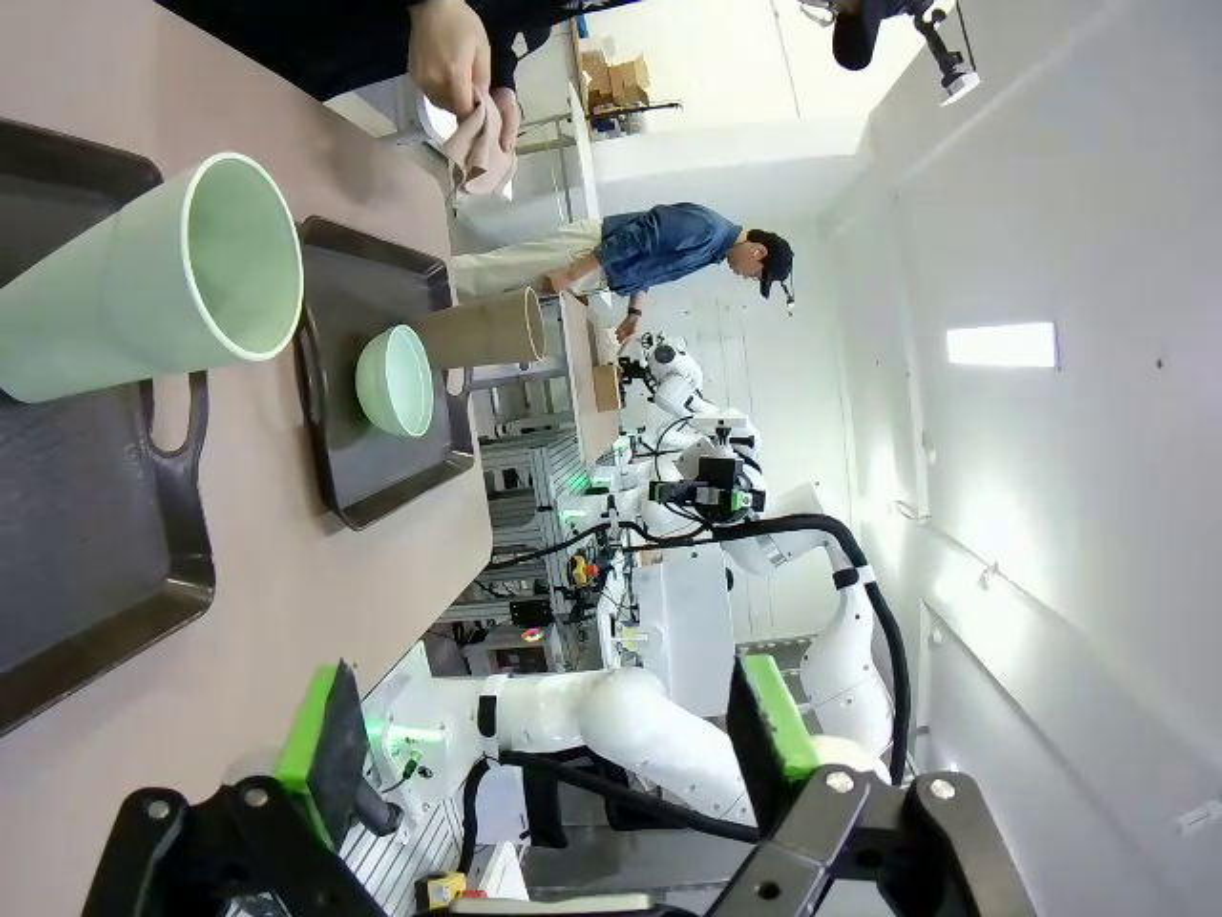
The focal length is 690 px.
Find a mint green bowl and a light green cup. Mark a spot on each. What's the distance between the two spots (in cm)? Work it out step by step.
Mint green bowl: pixel (392, 367), depth ≈ 65.4 cm
Light green cup: pixel (184, 285), depth ≈ 21.1 cm
Offset across the image ≈ 6.5 cm
Depth offset = 65.4 − 21.1 = 44.3 cm
Total distance = √(offset across the image² + depth offset²) = √(6.5² + 44.3²) = 44.8 cm
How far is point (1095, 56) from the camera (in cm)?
156.6
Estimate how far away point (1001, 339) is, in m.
2.760
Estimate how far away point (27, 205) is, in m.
0.265
